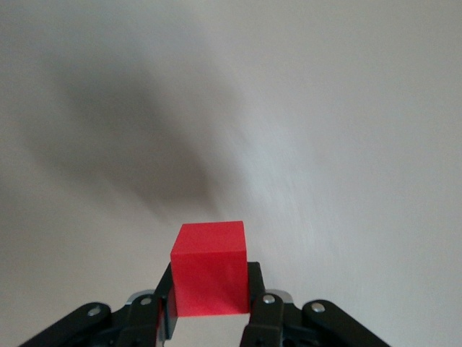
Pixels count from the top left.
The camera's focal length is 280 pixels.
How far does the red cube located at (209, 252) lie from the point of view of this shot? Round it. 12 centimetres
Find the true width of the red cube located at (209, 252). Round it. 3 centimetres
